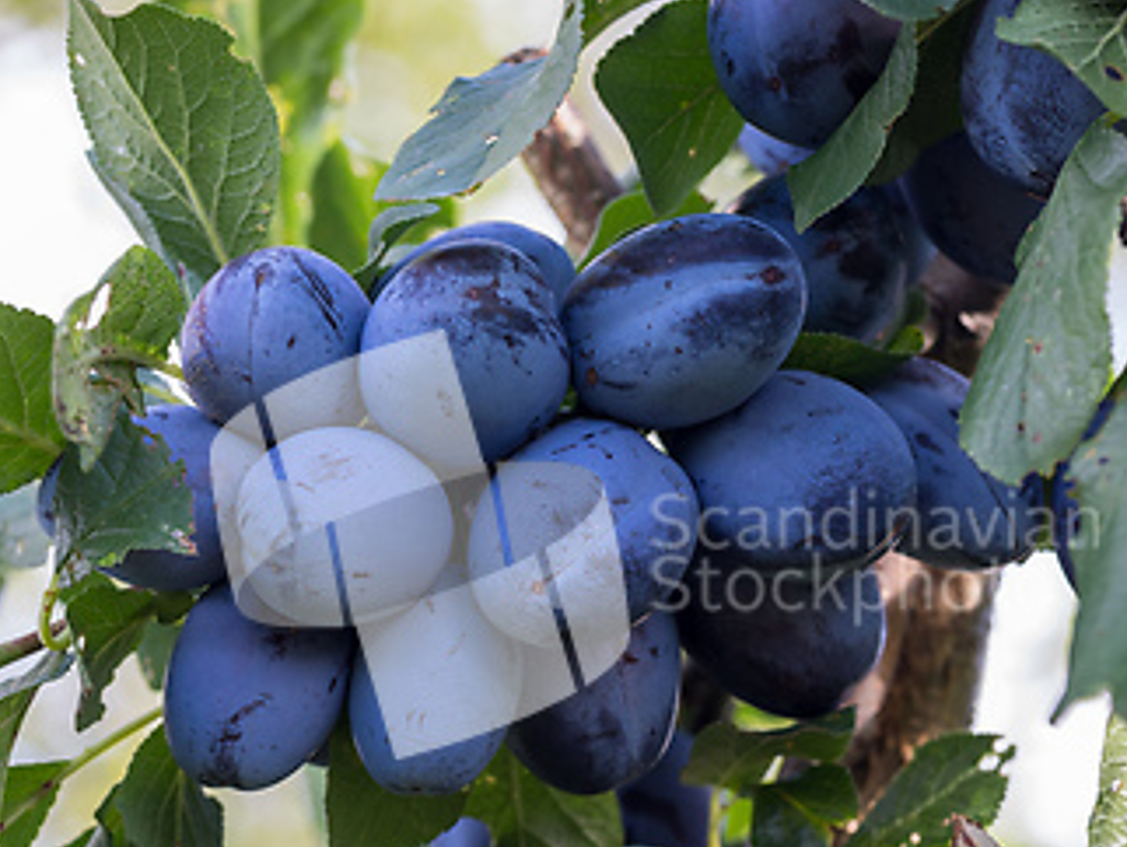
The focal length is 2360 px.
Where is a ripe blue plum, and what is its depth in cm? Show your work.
Pixel: (799, 477)
Opposite edges: (677, 460), (915, 477)
Size in pixels = sqrt((915 - 677)**2 + (477 - 460)**2) = 239 px
Actual size ~ 4.1 cm
Distance = focal length * actual size / size in pixels = 2360 * 4.1 / 239 = 40.5 cm
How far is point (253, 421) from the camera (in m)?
0.407
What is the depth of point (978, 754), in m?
0.501
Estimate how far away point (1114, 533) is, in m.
0.348
